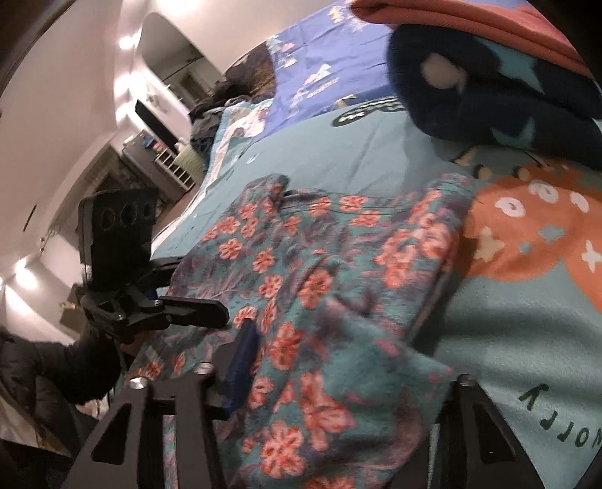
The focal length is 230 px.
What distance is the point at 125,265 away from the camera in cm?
15.8

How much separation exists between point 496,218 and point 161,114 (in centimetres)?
370.3

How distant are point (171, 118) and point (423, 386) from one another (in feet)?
11.540

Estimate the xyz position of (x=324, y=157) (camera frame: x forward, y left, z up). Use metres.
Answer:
(0.225, -0.022, 0.114)

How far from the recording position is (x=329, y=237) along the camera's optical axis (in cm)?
13.5

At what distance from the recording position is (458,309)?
7.8 centimetres

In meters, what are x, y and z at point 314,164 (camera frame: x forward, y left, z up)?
(0.226, -0.011, 0.105)

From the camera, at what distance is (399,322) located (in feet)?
0.253

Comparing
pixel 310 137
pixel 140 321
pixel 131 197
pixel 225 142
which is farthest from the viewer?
pixel 225 142

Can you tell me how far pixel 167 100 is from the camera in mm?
1973

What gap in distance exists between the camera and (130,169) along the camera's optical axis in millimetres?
3283

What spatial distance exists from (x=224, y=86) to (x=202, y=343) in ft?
4.707

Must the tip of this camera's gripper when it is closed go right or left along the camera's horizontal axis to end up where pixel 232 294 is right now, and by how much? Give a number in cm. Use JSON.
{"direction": "left", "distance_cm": 4.8}

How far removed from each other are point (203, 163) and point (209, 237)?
46.32 inches

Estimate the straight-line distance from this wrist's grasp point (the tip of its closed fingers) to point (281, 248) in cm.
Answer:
5.2

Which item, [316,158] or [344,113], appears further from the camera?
[344,113]

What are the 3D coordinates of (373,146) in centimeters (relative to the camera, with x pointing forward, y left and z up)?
(19.0, -6.5, 11.1)

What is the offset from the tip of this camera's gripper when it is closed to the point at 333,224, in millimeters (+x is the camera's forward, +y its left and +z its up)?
(11, -17, 61)

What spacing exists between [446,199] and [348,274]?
0.063 m

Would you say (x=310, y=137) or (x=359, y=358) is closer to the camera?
(x=359, y=358)

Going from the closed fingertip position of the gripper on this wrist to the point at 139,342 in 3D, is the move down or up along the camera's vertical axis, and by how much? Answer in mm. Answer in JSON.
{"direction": "down", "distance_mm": 40}

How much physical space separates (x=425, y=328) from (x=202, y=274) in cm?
16.2

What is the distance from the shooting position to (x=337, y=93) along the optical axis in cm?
54.0

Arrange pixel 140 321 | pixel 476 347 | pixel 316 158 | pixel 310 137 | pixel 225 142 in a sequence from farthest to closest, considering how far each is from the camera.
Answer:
1. pixel 225 142
2. pixel 310 137
3. pixel 316 158
4. pixel 140 321
5. pixel 476 347

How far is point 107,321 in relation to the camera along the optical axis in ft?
0.334

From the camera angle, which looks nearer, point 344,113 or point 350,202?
point 350,202

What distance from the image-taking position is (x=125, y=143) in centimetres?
282.3
